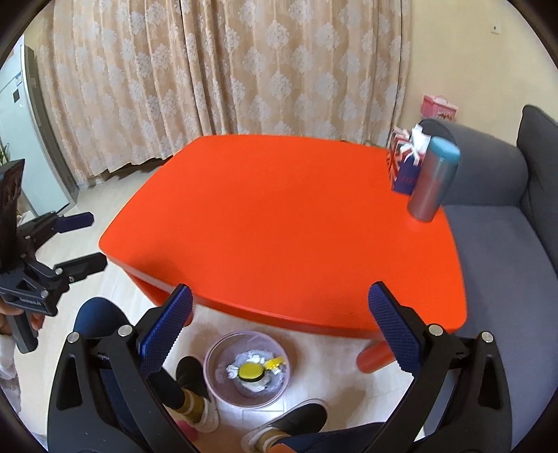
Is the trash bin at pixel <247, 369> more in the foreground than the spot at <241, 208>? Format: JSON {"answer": false}
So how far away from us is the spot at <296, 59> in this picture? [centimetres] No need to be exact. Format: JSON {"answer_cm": 95}
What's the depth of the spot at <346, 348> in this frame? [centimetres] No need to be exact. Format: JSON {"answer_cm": 62}
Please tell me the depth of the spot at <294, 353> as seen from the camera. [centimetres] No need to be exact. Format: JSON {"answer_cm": 63}
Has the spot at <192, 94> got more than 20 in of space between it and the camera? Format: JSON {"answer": true}
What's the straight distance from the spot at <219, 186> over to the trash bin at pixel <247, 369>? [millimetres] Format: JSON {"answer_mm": 508}
